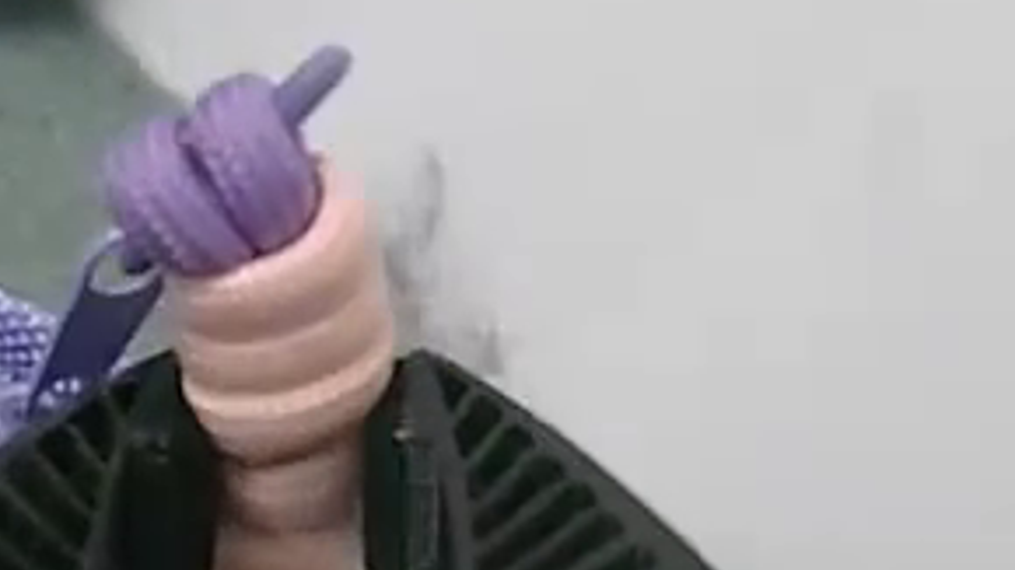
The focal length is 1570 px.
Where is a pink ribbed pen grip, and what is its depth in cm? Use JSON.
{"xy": [288, 333], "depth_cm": 11.5}
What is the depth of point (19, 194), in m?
0.502
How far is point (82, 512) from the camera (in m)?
0.103
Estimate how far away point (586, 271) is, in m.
0.485
